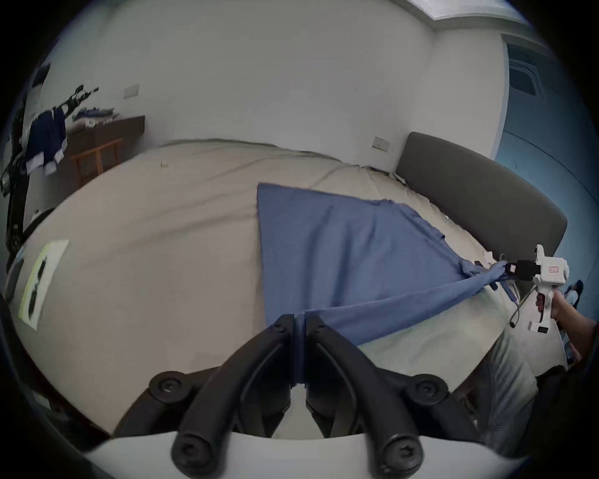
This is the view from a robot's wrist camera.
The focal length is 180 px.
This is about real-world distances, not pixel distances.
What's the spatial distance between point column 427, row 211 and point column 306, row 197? About 725 mm.
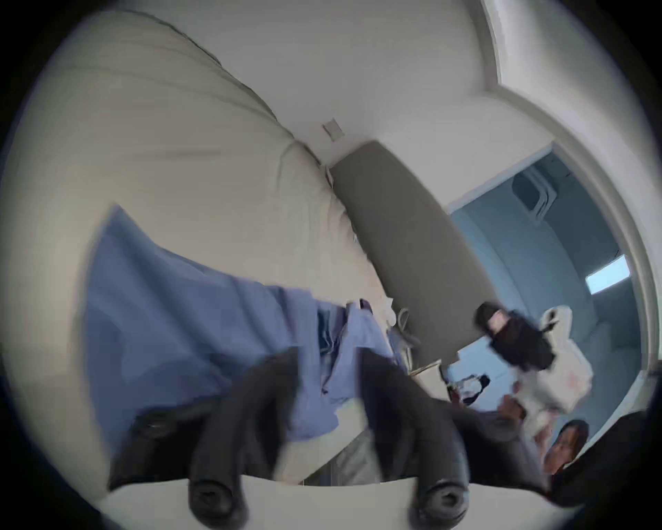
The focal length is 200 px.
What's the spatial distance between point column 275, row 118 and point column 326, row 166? About 533 mm.
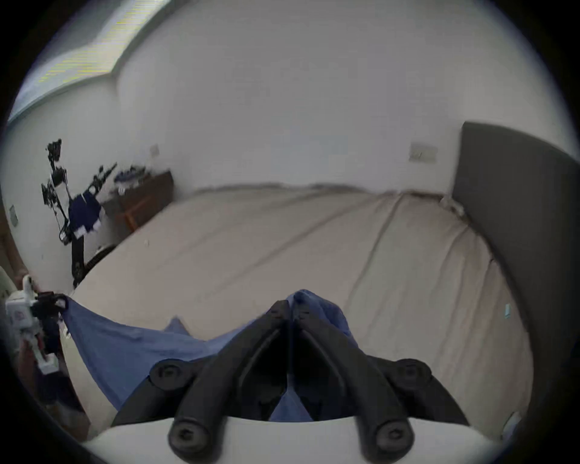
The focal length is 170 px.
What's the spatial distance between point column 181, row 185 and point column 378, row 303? About 1750 mm.
